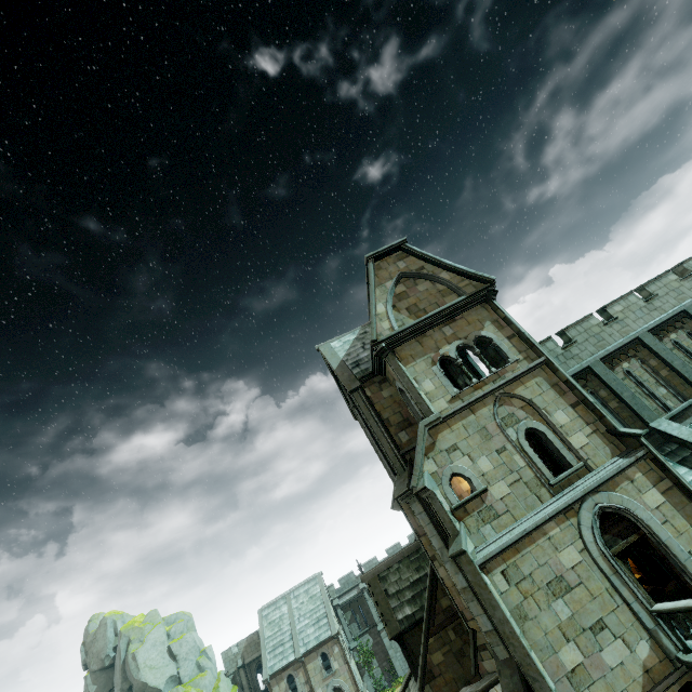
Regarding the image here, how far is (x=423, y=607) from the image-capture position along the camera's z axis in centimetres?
1944

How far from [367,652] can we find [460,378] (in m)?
38.0

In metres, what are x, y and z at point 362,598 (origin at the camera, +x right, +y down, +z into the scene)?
(2.09, 31.44, 43.09)

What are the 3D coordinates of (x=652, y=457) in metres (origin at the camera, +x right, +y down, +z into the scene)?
(10.80, 3.94, 12.19)

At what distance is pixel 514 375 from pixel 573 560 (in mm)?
6510

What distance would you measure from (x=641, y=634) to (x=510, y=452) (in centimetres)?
576

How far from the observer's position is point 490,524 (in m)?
11.9

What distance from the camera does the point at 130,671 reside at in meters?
37.8

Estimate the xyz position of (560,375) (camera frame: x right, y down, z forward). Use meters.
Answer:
(8.81, 1.22, 14.20)

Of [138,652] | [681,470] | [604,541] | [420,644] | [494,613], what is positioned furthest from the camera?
[138,652]

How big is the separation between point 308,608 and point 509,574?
130 feet

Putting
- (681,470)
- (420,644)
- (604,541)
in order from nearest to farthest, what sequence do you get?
(604,541), (681,470), (420,644)

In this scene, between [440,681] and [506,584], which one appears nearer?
[506,584]

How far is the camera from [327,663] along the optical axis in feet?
138

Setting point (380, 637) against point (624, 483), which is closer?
point (624, 483)

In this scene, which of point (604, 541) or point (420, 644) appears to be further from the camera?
point (420, 644)

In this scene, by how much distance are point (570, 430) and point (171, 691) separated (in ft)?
158

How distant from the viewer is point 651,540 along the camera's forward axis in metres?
11.1

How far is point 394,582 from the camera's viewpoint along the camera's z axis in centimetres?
2086

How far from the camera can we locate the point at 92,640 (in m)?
43.7

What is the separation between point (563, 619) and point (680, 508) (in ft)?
17.9

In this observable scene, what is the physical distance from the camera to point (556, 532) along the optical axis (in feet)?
37.4

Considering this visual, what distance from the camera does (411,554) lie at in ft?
71.6
